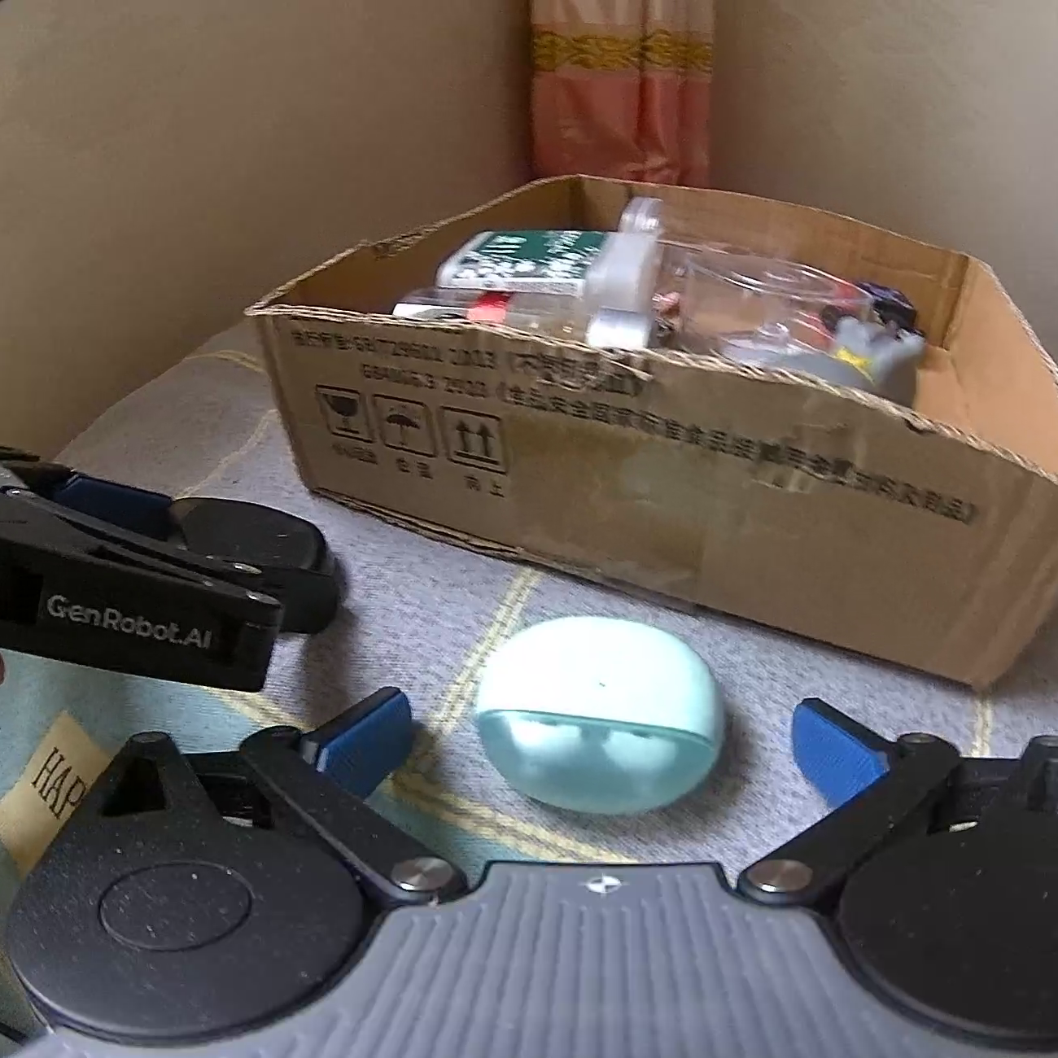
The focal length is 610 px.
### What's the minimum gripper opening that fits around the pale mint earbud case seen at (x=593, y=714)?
2.3 inches.

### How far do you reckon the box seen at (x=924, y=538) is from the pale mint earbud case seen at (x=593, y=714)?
3.4 inches.

